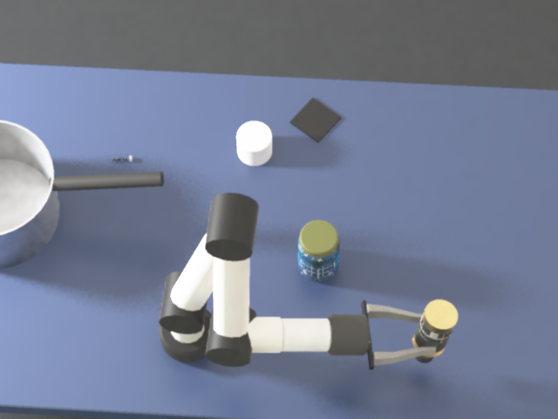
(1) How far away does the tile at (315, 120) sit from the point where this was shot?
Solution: Approximately 332 cm
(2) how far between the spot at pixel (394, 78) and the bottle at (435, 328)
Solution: Approximately 127 cm
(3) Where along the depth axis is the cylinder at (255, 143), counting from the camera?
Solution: Approximately 325 cm
